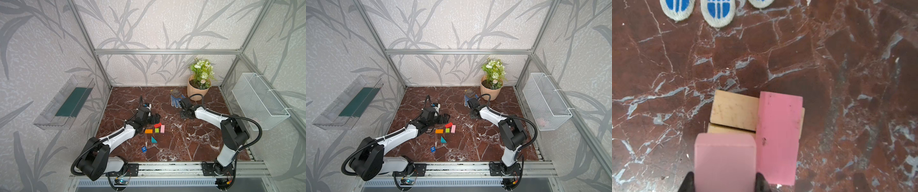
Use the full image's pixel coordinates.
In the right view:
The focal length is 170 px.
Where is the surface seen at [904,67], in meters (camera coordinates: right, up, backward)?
(0.130, 0.028, -0.207)

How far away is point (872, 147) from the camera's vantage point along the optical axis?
0.650 feet

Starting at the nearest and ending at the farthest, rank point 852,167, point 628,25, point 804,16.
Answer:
point 628,25 < point 804,16 < point 852,167

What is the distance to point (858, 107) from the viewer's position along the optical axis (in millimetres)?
192

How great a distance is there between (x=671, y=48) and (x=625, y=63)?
39 millimetres

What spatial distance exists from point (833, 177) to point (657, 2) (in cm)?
21.5

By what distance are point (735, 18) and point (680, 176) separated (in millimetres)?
136

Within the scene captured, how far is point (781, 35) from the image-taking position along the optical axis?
0.540 feet

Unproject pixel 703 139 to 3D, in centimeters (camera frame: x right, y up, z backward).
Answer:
(-3.0, -2.0, -8.3)

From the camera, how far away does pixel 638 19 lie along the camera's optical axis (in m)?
0.122

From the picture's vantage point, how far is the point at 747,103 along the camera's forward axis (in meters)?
0.142

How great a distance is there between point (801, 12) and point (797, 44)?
0.092 feet

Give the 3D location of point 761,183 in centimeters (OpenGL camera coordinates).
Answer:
(-0.3, -3.8, -8.8)

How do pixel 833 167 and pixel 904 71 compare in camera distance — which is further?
pixel 904 71

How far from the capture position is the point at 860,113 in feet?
0.634

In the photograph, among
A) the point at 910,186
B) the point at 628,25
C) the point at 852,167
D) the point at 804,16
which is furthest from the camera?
the point at 910,186

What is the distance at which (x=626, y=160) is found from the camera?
0.125 m

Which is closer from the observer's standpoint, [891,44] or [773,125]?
[773,125]

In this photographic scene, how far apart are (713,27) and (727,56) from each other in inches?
1.03

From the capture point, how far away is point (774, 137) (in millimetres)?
135

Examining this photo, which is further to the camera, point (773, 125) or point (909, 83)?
point (909, 83)

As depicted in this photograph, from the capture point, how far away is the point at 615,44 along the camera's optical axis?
0.385 ft
